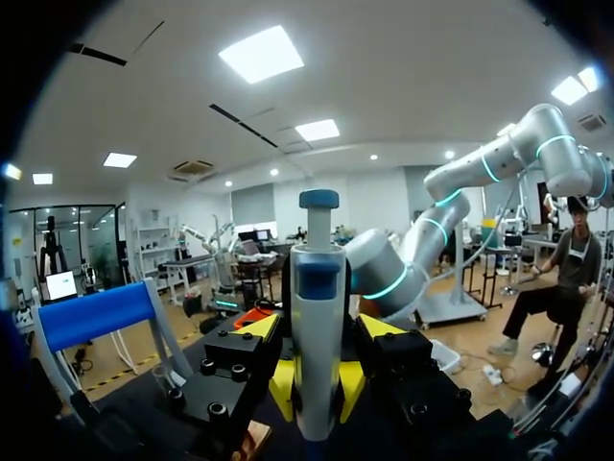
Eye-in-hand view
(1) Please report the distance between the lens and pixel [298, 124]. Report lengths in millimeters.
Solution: 2676 mm
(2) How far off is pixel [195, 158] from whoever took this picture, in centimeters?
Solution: 311.0 cm
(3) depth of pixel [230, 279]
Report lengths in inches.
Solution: 109.7 in
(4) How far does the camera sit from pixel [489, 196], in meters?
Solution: 4.165 m
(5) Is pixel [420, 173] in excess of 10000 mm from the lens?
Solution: no
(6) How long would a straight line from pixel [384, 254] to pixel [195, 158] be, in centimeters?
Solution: 399.2 cm
